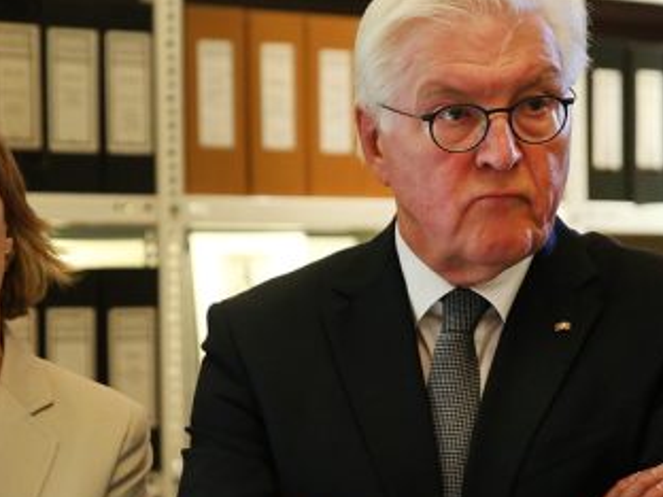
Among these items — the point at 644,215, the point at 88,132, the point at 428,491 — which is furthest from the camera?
the point at 644,215

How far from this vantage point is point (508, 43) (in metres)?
2.05

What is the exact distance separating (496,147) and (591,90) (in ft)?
6.18

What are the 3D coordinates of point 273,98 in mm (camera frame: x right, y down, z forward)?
(-103, -263, 3446)

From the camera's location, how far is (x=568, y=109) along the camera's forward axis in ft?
6.87

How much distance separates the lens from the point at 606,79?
3.89 meters

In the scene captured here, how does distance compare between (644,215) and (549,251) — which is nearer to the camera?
(549,251)

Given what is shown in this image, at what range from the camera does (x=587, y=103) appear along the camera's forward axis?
386cm

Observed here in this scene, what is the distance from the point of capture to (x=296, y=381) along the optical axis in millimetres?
2091

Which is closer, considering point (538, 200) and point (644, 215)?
point (538, 200)

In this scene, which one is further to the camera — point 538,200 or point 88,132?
point 88,132

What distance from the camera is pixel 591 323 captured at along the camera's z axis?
6.71 ft

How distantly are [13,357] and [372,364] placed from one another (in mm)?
468

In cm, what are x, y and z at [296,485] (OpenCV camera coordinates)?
(-4, 25, 207)

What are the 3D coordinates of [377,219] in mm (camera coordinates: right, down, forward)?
(83, -52, 3547)

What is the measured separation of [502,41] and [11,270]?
2.19ft

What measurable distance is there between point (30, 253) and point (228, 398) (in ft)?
1.16

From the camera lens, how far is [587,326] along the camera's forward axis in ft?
6.70

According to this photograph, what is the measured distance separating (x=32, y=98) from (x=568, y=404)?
56.4 inches

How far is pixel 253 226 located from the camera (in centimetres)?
339

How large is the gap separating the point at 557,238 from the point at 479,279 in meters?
0.12

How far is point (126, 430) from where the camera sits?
227 cm

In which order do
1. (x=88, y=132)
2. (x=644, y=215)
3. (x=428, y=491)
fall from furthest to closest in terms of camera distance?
1. (x=644, y=215)
2. (x=88, y=132)
3. (x=428, y=491)
